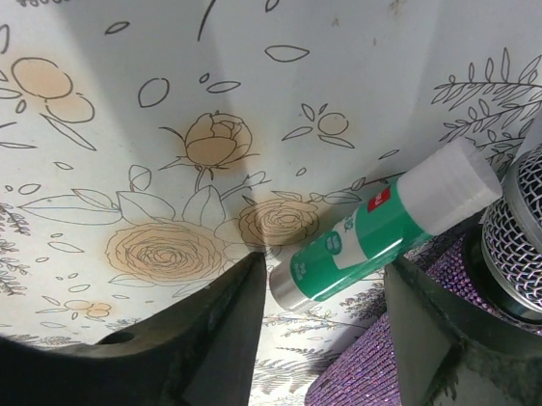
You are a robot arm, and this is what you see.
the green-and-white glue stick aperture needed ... 1.8 centimeters
